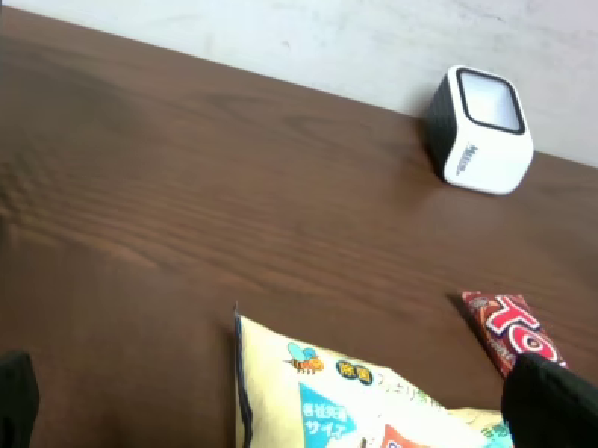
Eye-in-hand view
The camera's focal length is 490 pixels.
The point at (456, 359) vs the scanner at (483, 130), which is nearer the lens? the point at (456, 359)
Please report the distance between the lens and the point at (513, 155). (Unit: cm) approximately 48.9 centimeters
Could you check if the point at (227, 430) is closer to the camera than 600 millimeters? yes
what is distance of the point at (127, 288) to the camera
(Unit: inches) approximately 11.2 inches
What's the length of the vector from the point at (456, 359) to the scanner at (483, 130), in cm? approximately 24.4 centimeters
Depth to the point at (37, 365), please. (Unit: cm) approximately 23.3 centimeters
